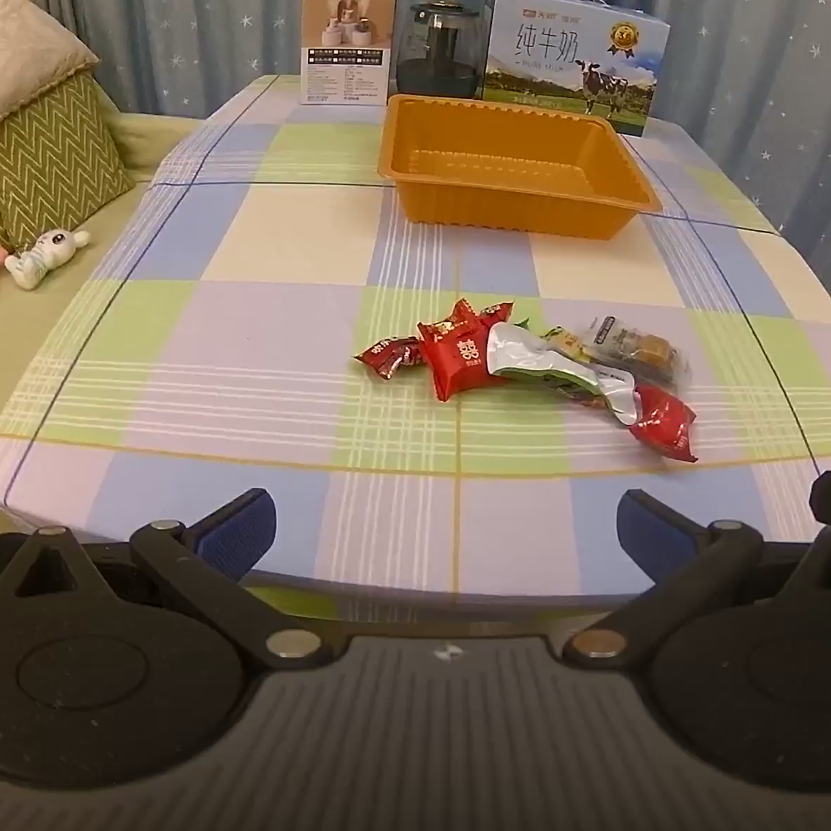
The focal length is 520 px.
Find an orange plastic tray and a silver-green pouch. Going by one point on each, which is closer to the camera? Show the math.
Orange plastic tray: pixel (517, 169), depth ≈ 59.4 cm
Silver-green pouch: pixel (531, 362), depth ≈ 34.9 cm
Compare the depths: 34.9 < 59.4
Closer: silver-green pouch
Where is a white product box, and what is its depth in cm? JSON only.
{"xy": [346, 43], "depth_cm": 64.4}
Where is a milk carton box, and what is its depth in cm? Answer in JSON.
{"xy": [573, 57], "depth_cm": 67.1}
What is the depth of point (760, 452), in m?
0.35
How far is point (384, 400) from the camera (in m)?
0.35
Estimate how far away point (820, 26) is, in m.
0.64
